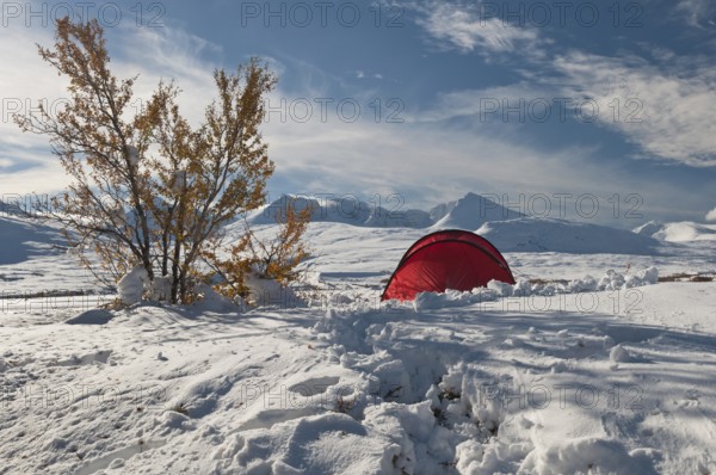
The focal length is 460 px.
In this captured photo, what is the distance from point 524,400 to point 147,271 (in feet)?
34.3

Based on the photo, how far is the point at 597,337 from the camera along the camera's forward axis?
17.5ft

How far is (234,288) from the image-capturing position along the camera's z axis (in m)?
13.2

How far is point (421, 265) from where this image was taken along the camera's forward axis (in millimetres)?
12711

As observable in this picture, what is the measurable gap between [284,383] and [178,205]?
874 centimetres

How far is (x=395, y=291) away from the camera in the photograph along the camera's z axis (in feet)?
42.9

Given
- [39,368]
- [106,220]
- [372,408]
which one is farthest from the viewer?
[106,220]

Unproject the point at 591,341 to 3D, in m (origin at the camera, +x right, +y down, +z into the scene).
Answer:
(2.65, 1.19, 5.25)

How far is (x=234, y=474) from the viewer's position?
149 inches

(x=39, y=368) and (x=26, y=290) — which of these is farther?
(x=26, y=290)

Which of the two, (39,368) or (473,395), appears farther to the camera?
(39,368)

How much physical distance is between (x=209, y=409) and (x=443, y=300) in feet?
15.6

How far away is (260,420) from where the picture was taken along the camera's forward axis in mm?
4508

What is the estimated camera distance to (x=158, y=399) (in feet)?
17.2

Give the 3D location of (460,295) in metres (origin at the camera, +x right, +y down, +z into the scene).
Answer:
(1.94, 1.10, 8.80)

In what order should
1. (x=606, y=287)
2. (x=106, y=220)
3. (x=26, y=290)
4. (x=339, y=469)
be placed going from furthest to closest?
(x=26, y=290), (x=106, y=220), (x=606, y=287), (x=339, y=469)

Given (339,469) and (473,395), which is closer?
(339,469)

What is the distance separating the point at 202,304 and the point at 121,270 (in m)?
4.24

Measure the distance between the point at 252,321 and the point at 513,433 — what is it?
18.9 ft

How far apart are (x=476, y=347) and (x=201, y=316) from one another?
628 cm

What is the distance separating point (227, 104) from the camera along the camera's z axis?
41.6ft

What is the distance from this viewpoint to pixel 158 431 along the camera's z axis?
4.57 meters

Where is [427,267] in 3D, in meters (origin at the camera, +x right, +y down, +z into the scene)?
(1.90, 0.83, 12.57)
